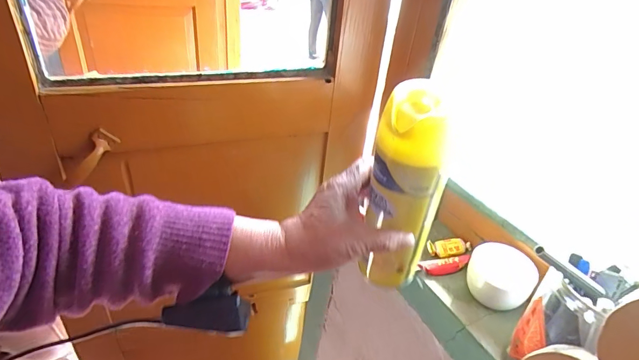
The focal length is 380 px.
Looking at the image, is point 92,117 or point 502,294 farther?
point 92,117

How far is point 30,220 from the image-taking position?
0.271 m

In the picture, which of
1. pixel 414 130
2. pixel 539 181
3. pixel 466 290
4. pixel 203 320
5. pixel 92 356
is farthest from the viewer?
pixel 92 356

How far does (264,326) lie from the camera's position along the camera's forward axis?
33.80 inches

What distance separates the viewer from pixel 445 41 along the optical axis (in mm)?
517

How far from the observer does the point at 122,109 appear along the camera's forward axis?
1.646 ft

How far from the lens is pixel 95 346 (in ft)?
2.276

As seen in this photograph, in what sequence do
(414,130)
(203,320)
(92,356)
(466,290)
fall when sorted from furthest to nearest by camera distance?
1. (92,356)
2. (466,290)
3. (203,320)
4. (414,130)

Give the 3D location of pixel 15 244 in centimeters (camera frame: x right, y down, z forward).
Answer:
(-20.2, 4.3, 25.5)

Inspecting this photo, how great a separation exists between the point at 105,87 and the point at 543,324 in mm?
551

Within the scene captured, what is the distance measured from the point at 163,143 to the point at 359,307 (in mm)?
397

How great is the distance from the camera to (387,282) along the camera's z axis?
0.426 m

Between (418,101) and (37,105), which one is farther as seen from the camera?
(37,105)

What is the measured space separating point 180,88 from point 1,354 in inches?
33.09

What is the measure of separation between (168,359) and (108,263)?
1.929ft

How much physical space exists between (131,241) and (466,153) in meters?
0.503

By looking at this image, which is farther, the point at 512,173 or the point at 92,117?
the point at 512,173

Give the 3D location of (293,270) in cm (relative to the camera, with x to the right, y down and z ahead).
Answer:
(-2.3, 7.9, 33.4)

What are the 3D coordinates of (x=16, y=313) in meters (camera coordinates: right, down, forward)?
(-0.221, 0.097, 0.278)

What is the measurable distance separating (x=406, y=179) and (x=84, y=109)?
0.424m

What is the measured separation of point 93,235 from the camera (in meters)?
0.287

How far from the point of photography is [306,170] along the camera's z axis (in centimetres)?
65.2

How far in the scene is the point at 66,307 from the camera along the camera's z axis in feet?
1.000
